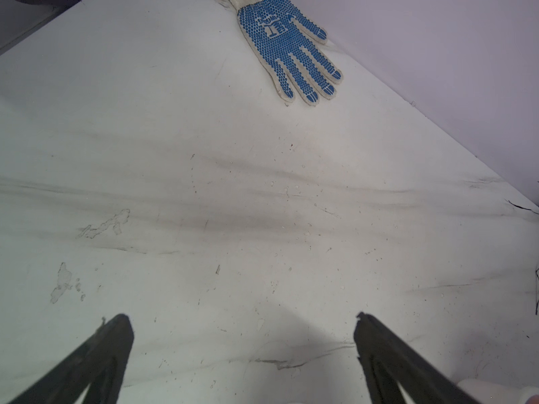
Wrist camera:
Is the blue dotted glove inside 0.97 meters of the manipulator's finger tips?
yes
